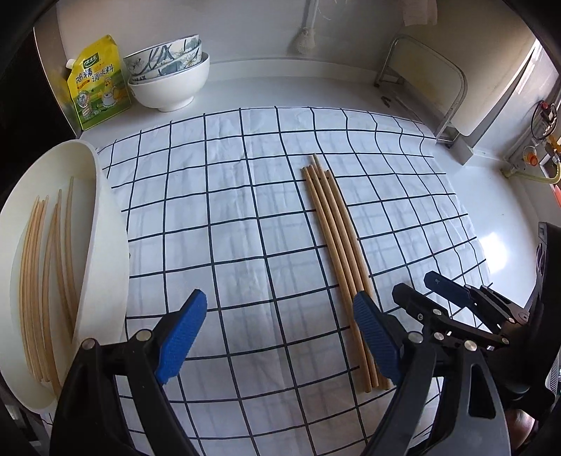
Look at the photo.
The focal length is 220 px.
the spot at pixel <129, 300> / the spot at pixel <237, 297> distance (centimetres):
10
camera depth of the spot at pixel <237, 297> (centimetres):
17
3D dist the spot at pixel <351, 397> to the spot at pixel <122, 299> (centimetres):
21
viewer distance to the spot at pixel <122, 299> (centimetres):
13
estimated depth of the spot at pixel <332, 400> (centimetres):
14
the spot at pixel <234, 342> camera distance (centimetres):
15
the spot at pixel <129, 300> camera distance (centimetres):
16
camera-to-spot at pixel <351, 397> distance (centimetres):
14
